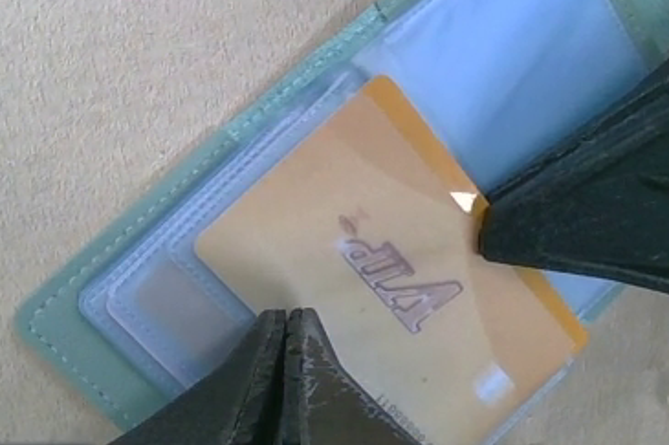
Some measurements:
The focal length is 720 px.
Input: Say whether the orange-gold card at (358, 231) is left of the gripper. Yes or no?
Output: No
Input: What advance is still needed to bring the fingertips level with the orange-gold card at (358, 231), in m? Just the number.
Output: 0.023
